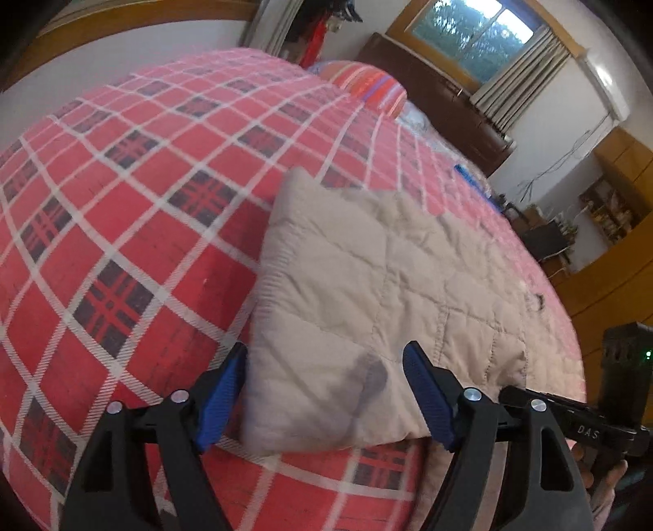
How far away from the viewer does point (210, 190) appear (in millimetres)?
145

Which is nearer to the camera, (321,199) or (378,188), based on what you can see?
(321,199)

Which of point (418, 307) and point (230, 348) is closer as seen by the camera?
point (230, 348)

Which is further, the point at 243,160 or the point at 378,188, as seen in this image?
the point at 378,188

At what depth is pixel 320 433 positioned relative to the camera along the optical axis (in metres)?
0.094

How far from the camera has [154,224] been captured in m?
0.116

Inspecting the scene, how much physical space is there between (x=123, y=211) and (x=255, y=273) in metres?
0.093

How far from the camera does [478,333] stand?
0.524ft

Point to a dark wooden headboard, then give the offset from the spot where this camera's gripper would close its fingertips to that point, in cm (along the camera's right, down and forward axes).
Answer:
(441,106), offset (99.9, -151.5, 149.1)

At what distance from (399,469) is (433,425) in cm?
7.3

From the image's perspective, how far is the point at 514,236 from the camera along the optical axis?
467 millimetres

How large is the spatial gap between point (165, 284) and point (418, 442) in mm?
175

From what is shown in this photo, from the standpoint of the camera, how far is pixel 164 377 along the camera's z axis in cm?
8.7

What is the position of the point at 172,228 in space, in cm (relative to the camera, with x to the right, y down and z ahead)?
(-8.8, -2.8, 12.1)

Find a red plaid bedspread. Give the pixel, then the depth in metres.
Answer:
[135,228], 0.108 metres

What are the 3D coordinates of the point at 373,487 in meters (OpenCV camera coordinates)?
(0.026, 0.118, 0.101)

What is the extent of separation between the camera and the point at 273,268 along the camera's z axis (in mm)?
115

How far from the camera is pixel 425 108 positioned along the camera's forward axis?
66.27 inches

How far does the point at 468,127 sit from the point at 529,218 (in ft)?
3.574
